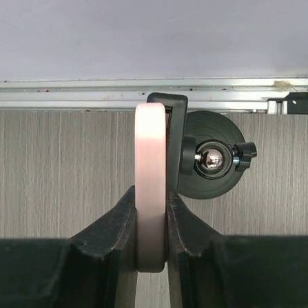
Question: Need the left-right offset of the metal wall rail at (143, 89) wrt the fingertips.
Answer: Around 19 millimeters to the left.

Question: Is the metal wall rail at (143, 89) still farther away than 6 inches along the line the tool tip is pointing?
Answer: yes

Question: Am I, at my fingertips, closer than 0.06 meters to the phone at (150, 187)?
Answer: yes

